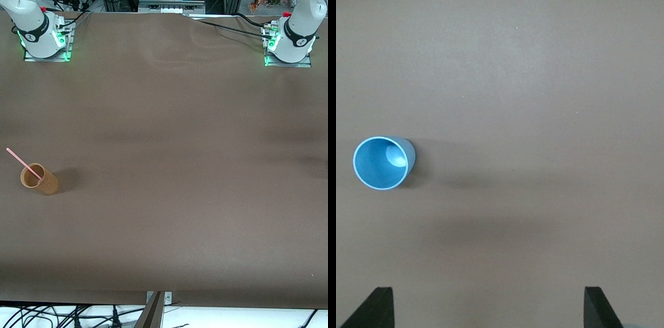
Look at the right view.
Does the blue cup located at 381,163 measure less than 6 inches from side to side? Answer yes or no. Yes.
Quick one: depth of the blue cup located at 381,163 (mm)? 538 millimeters.
